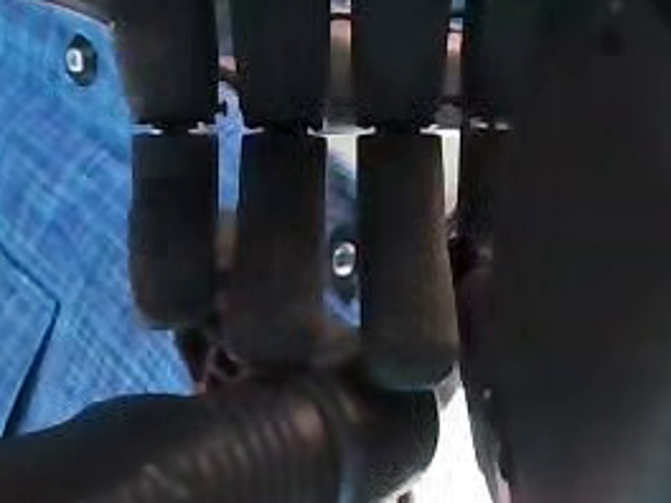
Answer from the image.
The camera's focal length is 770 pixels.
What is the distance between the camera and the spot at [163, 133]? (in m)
0.120

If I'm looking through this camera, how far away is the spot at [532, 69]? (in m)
0.076

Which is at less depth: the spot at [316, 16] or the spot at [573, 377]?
spot at [573, 377]

